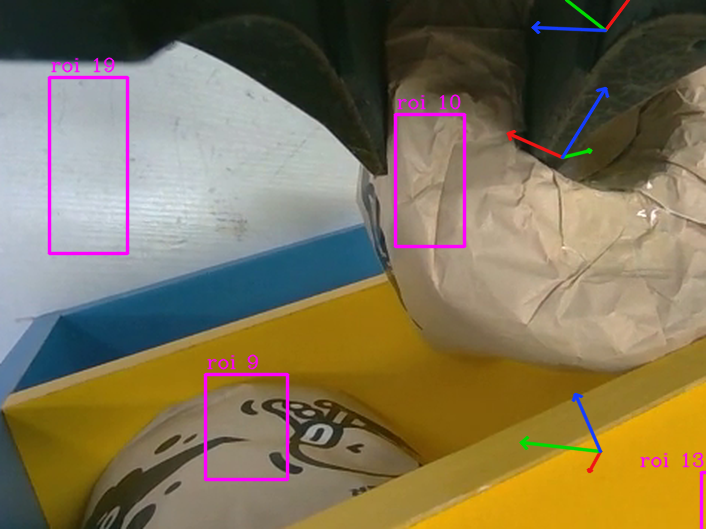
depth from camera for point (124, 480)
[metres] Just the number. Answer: 0.178
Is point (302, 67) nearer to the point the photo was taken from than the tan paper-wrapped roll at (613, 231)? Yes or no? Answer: Yes.
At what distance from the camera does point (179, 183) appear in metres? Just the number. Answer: 0.336
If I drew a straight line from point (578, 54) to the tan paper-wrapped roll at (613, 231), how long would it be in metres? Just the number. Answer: 0.050
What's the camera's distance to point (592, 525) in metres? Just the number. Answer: 0.097
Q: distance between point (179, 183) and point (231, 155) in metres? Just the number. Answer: 0.029
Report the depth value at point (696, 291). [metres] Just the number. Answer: 0.115
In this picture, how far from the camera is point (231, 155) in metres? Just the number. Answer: 0.341
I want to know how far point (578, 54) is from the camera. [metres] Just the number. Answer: 0.075
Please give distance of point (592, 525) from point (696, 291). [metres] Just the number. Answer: 0.049
